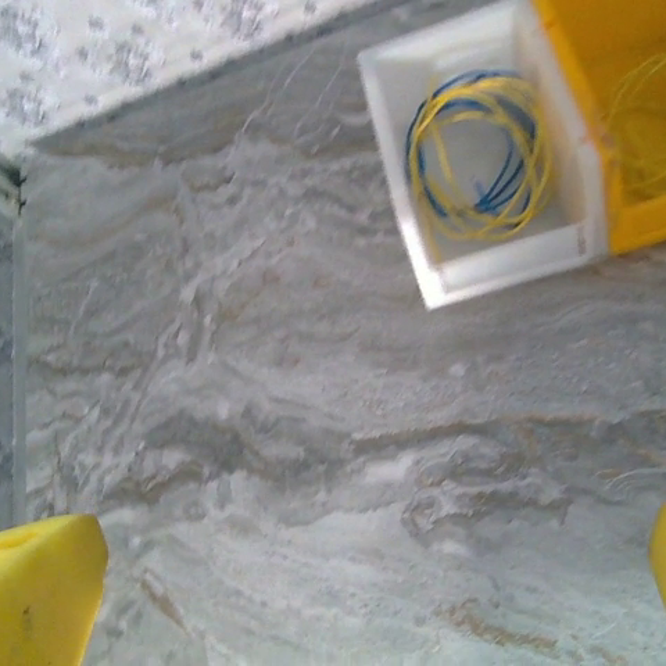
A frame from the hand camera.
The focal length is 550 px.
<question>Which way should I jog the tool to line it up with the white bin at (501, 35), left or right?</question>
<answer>right</answer>
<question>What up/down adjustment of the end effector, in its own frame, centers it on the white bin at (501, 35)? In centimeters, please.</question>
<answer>up by 9.7</answer>
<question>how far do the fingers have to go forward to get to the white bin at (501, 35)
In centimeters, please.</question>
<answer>36.1</answer>
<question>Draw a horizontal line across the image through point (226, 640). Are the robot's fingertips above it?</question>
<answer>yes</answer>
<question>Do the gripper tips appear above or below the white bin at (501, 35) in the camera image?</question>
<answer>below</answer>
